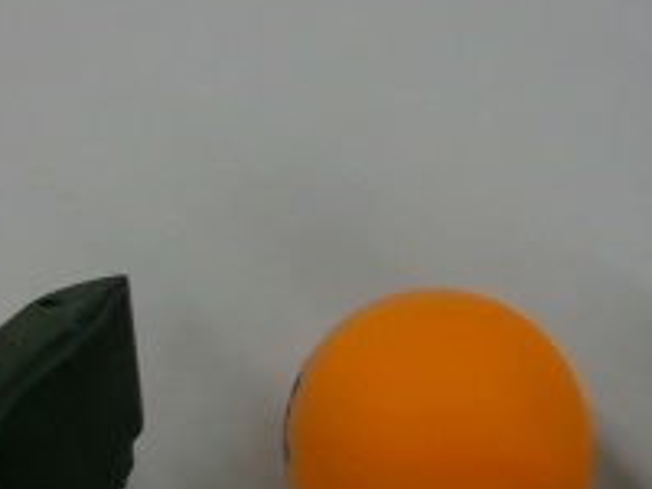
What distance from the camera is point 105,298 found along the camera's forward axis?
8.4cm

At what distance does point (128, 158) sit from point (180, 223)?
0.064 ft

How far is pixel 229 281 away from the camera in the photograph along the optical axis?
0.425 ft

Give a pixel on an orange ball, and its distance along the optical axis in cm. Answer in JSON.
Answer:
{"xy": [438, 444], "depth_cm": 7.8}

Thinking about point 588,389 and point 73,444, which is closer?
point 73,444

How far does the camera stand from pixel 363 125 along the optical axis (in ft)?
0.490

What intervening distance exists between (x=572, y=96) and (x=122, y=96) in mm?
97

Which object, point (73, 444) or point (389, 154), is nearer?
point (73, 444)

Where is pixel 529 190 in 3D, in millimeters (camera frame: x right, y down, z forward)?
(41, -11, 141)

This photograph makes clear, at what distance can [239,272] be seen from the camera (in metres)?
0.131

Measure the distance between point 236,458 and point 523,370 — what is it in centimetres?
5.2

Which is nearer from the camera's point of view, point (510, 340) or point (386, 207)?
point (510, 340)

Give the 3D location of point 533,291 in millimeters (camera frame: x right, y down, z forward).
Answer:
(38, 9, 129)

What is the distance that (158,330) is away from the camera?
0.408ft

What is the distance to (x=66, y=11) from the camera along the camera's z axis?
0.167 metres

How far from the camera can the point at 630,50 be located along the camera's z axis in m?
0.163

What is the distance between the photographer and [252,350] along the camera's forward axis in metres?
0.123
